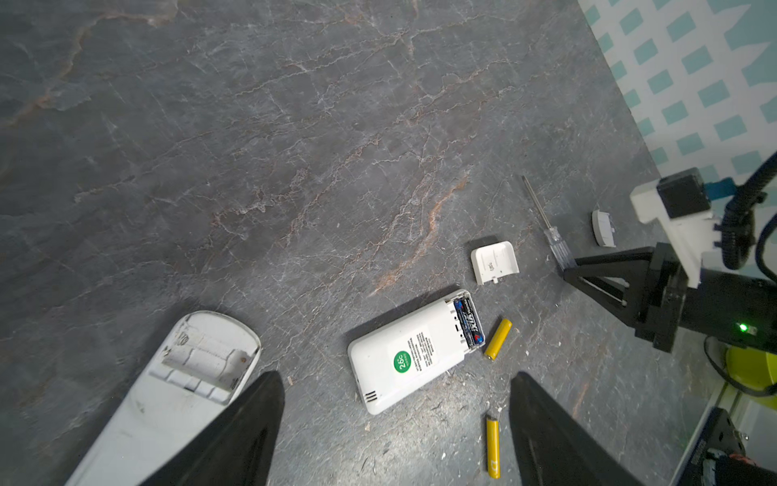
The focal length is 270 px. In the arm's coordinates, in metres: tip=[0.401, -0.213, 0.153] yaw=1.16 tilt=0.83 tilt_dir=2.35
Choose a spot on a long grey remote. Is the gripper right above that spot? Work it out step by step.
Long grey remote: at (168, 400)
Spot straight below the gripper: (324, 351)
Error right in the image ≈ -0.095 m
Error up in the image ≈ -0.021 m
Image right, in the arm's axes = (cos(yaw), sin(yaw)) = (cos(1.16), sin(1.16)) = (0.399, 0.917)
Image up, in the arm's axes = (-sin(yaw), cos(yaw)) = (-0.917, 0.399)
Move = error right × image right + error up × image up = -0.095 × (0.399, 0.917) + (-0.021) × (-0.917, 0.399) = (-0.019, -0.095) m
New position = tip + move = (0.401, -0.213) + (-0.019, -0.095) = (0.382, -0.308) m
Distance to move = √((-0.019)² + (-0.095)²) = 0.097 m
Lined up (within 0.02 m)? 0.097 ≥ 0.02, so no
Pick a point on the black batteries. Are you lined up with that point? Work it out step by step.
Black batteries: at (469, 322)
Spot straight below the gripper: (324, 351)
Error right in the image ≈ 0.135 m
Error up in the image ≈ 0.021 m
Image right, in the arm's axes = (cos(yaw), sin(yaw)) = (cos(1.16), sin(1.16)) = (0.399, 0.917)
Image up, in the arm's axes = (-sin(yaw), cos(yaw)) = (-0.917, 0.399)
Move = error right × image right + error up × image up = 0.135 × (0.399, 0.917) + 0.021 × (-0.917, 0.399) = (0.035, 0.132) m
New position = tip + move = (0.401, -0.213) + (0.035, 0.132) = (0.436, -0.081) m
Distance to move = √(0.035² + 0.132²) = 0.137 m
Lined up (within 0.02 m)? 0.137 ≥ 0.02, so no
